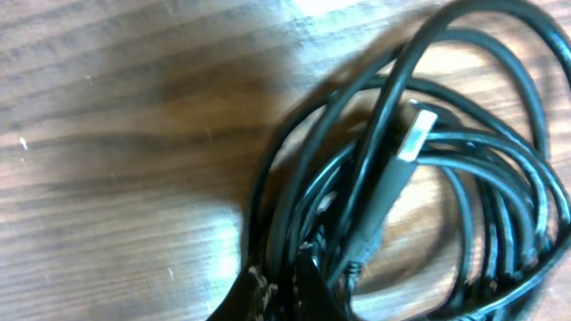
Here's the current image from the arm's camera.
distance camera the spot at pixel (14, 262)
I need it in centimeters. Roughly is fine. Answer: That's 10 cm.
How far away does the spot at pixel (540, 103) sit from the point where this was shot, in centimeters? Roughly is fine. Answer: Around 11 cm.
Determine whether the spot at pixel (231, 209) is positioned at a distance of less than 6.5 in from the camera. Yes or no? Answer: yes
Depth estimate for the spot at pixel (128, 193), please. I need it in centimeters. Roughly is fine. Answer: Estimated at 10 cm.
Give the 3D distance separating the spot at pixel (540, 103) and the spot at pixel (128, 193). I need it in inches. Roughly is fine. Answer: Looks like 6 in.
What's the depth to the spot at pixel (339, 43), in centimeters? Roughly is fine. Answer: About 9 cm.
